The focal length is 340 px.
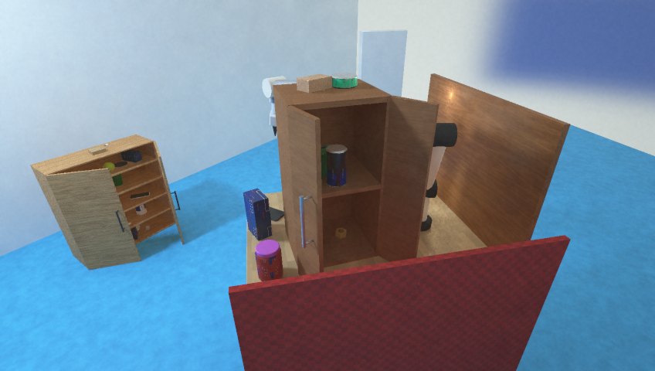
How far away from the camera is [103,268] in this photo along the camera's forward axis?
95.39 inches

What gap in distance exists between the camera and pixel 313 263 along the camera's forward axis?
3.281ft

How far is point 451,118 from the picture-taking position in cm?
140.7

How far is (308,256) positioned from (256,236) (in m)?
0.359

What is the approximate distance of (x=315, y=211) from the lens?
0.894 metres

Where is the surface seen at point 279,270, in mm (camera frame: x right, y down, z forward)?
(-156, 281, 1105)

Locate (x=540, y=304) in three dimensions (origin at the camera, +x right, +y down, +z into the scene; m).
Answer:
(0.660, 0.368, 1.043)

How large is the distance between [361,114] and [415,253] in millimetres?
498

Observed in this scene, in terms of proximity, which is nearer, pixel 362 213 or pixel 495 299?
pixel 495 299

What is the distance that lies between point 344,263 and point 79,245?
2088 mm

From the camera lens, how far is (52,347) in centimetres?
186.7

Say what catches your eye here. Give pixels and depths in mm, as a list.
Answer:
- jar (269, 260): 1059 mm
- can (344, 80): 1016 mm
- box (313, 83): 985 mm

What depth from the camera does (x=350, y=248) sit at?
123.6 centimetres

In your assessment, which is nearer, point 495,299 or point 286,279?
point 286,279

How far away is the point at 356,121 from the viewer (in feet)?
3.950

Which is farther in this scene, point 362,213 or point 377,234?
point 362,213

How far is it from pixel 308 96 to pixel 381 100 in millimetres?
208

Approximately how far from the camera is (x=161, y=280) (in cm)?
230.8
